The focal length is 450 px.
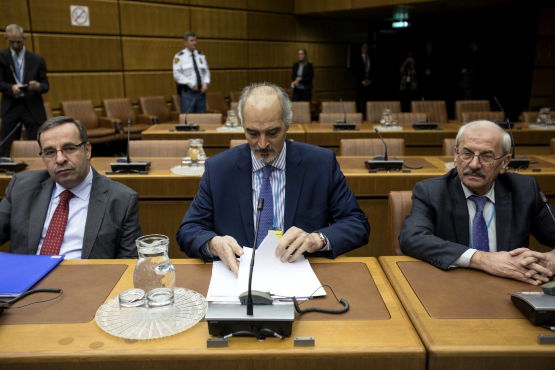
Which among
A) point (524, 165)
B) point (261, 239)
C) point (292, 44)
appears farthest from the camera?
point (292, 44)

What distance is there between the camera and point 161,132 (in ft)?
16.4

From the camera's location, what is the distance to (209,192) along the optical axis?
1.96m

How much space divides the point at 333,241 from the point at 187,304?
62cm

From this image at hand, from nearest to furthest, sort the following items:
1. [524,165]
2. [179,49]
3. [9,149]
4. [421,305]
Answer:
[421,305] < [524,165] < [9,149] < [179,49]

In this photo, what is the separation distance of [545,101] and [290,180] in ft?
30.5

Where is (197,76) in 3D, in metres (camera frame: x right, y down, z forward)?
(-1.27, -1.74, 7.23)

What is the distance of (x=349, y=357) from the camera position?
1.11 meters

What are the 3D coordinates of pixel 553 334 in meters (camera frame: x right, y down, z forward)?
(0.71, 0.38, 1.16)

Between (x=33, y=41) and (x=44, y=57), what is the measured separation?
262 millimetres

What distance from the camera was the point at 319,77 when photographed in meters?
11.7

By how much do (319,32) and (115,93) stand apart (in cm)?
581

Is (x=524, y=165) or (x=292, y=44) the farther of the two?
(x=292, y=44)

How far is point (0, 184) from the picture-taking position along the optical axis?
10.1ft

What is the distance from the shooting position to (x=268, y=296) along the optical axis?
48.3 inches

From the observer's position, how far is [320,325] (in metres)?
1.23

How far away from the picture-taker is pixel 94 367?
1107 millimetres

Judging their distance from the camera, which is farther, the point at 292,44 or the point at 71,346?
the point at 292,44

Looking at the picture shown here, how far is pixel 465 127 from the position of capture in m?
2.04

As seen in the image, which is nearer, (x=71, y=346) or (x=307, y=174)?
(x=71, y=346)

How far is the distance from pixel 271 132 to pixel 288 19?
31.2 ft

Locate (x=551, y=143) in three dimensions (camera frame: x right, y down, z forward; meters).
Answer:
(2.42, -0.37, 3.99)

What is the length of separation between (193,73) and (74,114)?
1.92 metres
